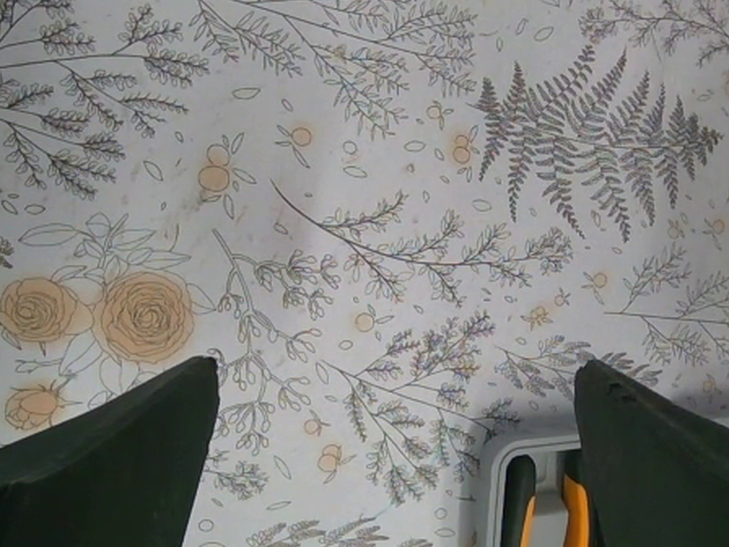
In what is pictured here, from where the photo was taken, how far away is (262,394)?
0.951ft

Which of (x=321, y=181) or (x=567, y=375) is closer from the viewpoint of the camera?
(x=321, y=181)

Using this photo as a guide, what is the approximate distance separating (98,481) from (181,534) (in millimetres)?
40

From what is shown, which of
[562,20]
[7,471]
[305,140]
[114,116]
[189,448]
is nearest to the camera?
[7,471]

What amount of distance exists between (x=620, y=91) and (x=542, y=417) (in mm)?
179

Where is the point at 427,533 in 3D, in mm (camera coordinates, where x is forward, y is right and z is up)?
(321, 32, -134)

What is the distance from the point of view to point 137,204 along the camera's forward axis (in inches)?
10.54

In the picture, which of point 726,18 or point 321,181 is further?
point 726,18

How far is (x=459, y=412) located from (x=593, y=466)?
0.192 m

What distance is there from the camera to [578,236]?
13.02 inches

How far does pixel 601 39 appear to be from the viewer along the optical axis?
32.3 cm

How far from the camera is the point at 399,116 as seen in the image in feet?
0.972

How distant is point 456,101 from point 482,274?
8.5 cm

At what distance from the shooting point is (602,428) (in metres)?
0.124

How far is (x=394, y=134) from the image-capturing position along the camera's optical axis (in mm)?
296

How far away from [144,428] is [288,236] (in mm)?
183

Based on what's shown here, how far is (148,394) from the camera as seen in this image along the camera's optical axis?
117 mm

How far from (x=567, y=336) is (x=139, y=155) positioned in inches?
8.97

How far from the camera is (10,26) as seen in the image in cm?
24.9

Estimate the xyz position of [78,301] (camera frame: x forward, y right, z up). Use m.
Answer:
(0.265, -0.116, -0.012)

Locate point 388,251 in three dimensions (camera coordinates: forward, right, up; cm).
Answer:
(30.1, 1.2, 1.0)

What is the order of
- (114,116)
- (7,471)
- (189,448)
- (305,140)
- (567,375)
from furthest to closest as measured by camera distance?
(567,375) → (305,140) → (114,116) → (189,448) → (7,471)

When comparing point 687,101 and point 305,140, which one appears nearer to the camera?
point 305,140
